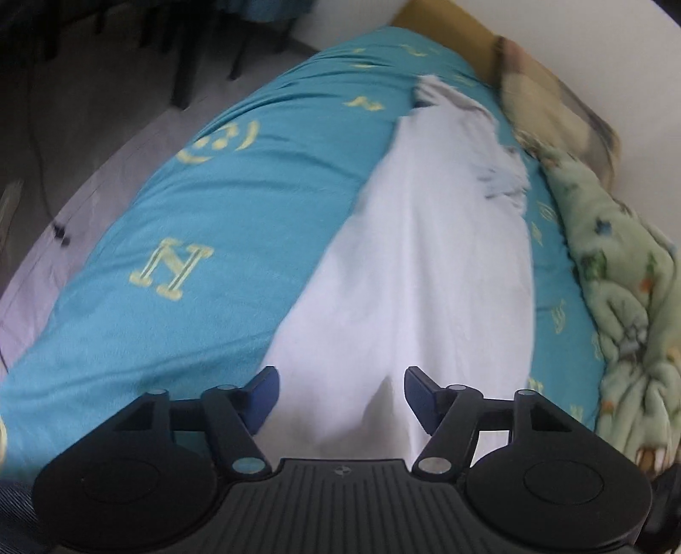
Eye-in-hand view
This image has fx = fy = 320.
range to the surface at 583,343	20.3 in
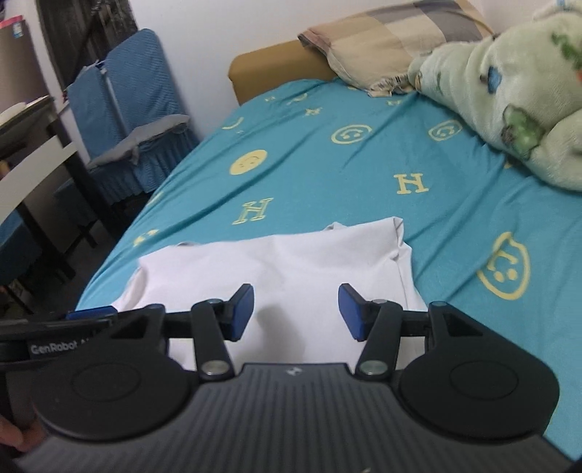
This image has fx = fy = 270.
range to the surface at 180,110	46.1 in
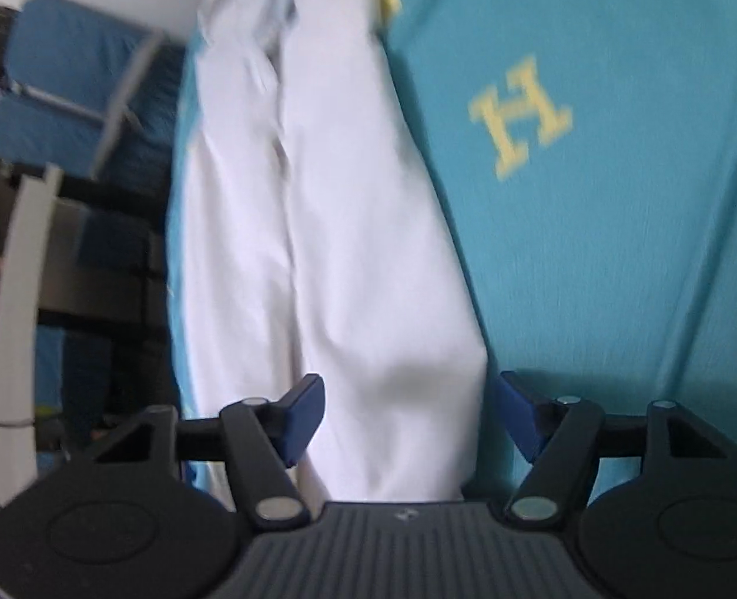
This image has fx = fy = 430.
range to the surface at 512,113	7.3 in
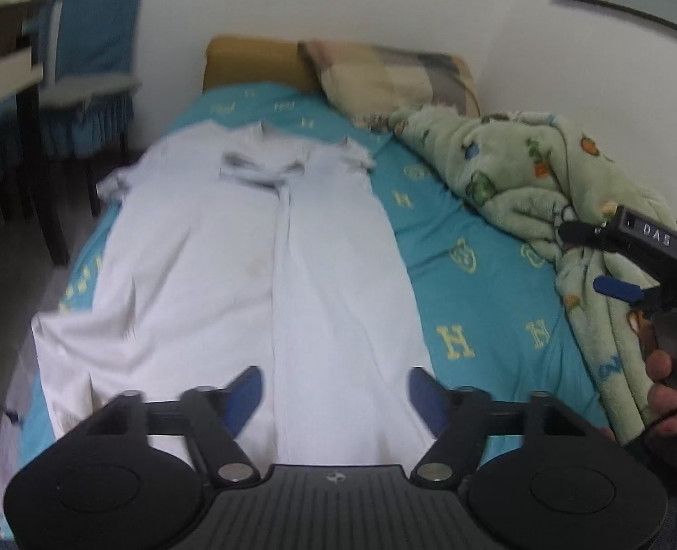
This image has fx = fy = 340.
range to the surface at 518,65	40.7 in
